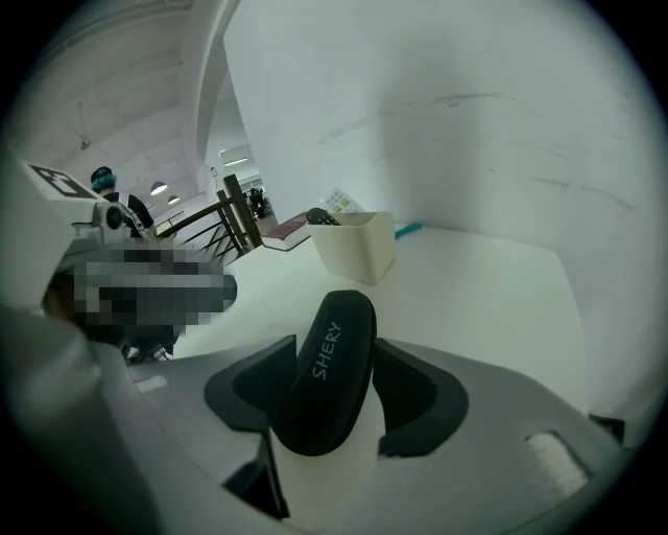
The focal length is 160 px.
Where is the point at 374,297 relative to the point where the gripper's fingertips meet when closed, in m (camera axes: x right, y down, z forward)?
(0.066, -0.004, 0.119)

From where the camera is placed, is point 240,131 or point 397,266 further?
point 240,131

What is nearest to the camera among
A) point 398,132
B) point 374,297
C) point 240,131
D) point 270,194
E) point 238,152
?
point 374,297

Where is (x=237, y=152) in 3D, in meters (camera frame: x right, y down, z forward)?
(-2.484, -2.878, 3.155)

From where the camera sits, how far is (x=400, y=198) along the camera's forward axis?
37.6 cm

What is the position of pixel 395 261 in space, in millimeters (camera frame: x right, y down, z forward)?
(112, -5, 279)

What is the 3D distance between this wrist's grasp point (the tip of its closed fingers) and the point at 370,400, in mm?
84

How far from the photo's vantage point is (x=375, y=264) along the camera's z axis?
224 mm

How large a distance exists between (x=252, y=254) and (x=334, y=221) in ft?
1.246

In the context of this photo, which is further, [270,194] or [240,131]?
[240,131]

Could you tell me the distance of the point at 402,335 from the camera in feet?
0.537

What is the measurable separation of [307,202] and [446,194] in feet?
1.766

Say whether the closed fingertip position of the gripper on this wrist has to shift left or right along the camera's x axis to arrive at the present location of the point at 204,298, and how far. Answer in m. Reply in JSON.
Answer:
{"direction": "left", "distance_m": 0.068}

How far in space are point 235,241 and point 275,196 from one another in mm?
1435

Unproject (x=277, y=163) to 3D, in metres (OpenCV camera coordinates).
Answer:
(-0.280, -0.492, 0.669)

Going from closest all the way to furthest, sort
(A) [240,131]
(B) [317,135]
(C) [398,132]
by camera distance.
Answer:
1. (C) [398,132]
2. (B) [317,135]
3. (A) [240,131]

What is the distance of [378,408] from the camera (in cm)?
11.0

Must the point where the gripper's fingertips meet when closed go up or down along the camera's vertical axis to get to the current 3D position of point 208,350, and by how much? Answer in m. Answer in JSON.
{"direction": "down", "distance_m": 0.094}

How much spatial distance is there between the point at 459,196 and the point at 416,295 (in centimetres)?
25.3

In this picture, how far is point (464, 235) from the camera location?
0.284 m

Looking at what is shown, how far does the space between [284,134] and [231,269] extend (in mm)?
573

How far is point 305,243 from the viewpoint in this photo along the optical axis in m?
0.456

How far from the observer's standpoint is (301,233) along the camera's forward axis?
0.465 m

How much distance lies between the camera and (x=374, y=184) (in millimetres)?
408

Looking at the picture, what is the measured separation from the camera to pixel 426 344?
147mm

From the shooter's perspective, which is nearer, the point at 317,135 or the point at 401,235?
the point at 401,235
